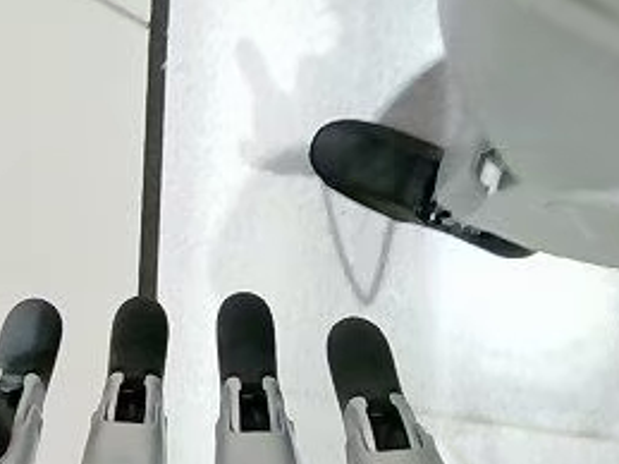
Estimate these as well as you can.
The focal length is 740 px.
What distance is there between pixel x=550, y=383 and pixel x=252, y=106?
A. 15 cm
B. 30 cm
B
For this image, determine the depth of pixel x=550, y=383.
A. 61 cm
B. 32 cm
A
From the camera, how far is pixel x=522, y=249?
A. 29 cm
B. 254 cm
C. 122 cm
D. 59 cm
D
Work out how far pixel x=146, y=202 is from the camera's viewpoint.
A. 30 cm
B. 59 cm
B
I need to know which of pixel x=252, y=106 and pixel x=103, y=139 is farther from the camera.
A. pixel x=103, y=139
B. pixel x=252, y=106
B
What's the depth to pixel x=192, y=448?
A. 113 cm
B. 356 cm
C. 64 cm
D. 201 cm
C
